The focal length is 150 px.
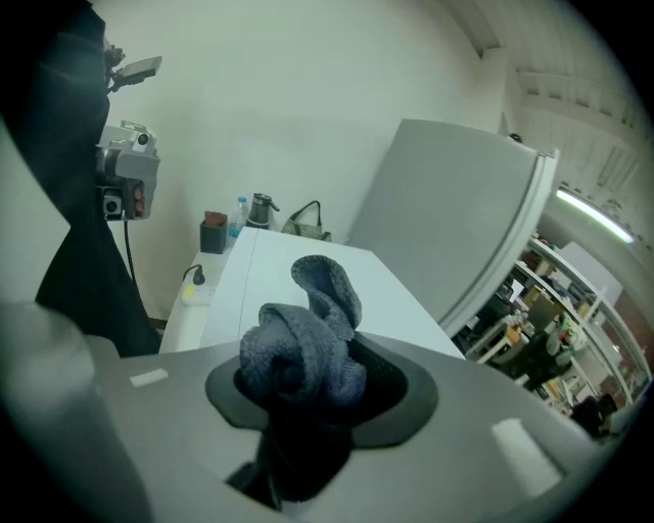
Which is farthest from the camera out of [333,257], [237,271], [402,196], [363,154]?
[363,154]

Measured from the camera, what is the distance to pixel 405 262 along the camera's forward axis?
0.506 m

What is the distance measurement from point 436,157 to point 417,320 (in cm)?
51.4

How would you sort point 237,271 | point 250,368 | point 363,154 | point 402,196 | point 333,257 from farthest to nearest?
point 363,154
point 402,196
point 333,257
point 237,271
point 250,368

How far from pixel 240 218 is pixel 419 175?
2.268ft

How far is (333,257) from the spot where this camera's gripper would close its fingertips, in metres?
0.187

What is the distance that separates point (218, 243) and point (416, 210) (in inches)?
28.88

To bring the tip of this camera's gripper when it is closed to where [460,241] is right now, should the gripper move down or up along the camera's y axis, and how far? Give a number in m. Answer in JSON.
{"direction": "up", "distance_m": 0.100}

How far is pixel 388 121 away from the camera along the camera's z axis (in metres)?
0.555

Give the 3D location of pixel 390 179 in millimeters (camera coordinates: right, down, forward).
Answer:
(251, -304, 534)

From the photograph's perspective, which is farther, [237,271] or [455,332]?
[455,332]

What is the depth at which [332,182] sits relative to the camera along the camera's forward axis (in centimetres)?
65.3

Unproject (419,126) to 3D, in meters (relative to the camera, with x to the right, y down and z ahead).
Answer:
(0.344, -0.485, 0.412)

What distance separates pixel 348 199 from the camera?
720 mm

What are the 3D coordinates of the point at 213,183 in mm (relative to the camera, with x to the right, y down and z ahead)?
(-447, -296, 498)

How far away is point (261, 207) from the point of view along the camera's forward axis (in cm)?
55.4

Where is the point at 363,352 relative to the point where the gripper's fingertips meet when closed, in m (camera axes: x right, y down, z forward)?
(0.030, 0.005, -0.022)

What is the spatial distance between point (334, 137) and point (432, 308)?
74.3 cm

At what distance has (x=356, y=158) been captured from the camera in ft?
2.040

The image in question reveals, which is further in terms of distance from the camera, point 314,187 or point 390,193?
point 314,187

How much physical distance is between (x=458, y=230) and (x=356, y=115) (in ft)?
1.974

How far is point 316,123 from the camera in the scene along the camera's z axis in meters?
0.496

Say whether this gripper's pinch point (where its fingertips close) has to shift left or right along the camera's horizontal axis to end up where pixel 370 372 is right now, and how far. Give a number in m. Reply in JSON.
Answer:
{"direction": "right", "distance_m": 0.033}

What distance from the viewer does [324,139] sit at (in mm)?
542

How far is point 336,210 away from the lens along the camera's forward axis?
28.87 inches

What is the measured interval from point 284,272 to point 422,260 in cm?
45.0

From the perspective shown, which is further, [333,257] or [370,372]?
[333,257]
